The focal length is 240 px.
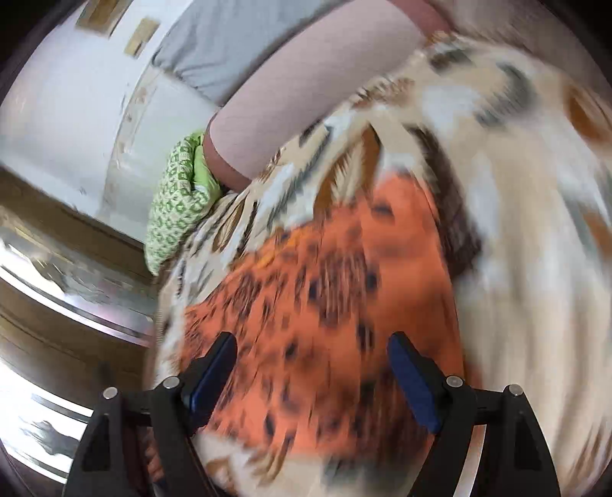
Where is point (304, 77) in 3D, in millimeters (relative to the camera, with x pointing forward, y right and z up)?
(414, -14, 446)

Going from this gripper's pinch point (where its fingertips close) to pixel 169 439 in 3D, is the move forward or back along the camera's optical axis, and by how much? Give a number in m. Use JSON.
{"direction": "back", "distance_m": 0.084}

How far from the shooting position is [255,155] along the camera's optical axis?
1.880 feet

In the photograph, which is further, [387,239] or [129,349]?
[129,349]

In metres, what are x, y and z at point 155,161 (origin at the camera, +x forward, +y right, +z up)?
(0.840, -0.718, 0.498)

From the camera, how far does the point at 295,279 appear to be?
0.839ft

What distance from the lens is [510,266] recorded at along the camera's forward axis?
0.400 feet

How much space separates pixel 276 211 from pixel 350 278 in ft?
0.818

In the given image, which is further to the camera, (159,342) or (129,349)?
(129,349)

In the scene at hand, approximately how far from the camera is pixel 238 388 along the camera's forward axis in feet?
0.787

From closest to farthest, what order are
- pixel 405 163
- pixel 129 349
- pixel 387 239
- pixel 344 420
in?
pixel 344 420, pixel 387 239, pixel 405 163, pixel 129 349

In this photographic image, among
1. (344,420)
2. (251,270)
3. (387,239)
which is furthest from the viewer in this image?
(251,270)

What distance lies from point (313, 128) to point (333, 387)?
481 mm

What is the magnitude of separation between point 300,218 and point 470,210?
0.778 feet

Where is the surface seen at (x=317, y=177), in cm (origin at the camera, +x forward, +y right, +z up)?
(35.1, 1.2, 14.3)

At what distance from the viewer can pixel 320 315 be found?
0.205 metres

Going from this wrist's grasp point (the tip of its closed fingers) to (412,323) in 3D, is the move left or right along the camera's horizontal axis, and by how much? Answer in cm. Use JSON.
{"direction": "right", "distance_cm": 6.7}

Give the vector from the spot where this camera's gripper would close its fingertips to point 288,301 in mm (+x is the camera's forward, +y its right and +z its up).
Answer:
(119, -24, 2)

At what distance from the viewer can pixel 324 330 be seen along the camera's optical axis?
0.194m

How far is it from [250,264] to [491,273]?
30.9cm

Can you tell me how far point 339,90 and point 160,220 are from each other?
0.676m

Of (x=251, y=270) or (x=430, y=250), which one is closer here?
(x=430, y=250)

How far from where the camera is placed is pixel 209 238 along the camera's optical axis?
631 mm

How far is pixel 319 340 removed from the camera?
0.192 metres

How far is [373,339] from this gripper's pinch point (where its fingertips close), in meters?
0.055

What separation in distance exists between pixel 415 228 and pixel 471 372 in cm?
12.0

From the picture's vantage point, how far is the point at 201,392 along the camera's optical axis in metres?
0.071
